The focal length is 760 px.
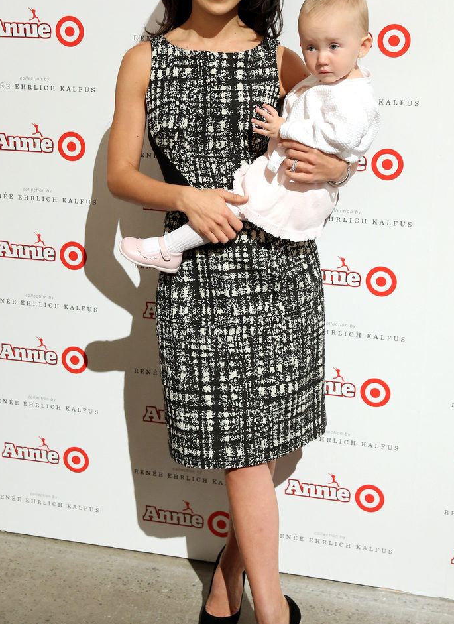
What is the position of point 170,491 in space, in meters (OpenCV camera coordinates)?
(-0.19, 0.61, 2.59)

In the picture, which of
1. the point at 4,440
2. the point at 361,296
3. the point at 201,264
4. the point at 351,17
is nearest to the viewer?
the point at 351,17

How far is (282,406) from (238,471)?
21 centimetres

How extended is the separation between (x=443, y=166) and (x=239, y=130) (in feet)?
2.01

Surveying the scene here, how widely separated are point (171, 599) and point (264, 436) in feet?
2.64

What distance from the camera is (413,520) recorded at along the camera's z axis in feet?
7.95

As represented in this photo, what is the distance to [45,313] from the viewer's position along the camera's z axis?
253 centimetres

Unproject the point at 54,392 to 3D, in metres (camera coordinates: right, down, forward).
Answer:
(-0.59, 0.27, 2.61)

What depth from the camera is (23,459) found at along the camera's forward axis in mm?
2707

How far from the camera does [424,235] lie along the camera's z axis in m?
2.18

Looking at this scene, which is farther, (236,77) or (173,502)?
(173,502)

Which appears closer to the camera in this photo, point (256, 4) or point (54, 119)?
point (256, 4)

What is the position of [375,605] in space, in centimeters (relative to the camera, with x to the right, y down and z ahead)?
(47, 93, 243)

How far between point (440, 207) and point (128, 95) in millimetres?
911

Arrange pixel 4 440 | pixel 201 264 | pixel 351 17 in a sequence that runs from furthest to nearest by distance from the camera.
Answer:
pixel 4 440, pixel 201 264, pixel 351 17

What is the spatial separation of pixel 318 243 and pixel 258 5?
69cm

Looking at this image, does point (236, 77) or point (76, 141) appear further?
point (76, 141)

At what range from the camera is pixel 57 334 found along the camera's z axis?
2546 millimetres

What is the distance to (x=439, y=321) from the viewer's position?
224 cm

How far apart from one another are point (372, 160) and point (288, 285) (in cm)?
49

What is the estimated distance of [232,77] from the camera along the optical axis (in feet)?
6.16

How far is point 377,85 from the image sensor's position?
2.09m

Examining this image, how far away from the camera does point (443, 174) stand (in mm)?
2118
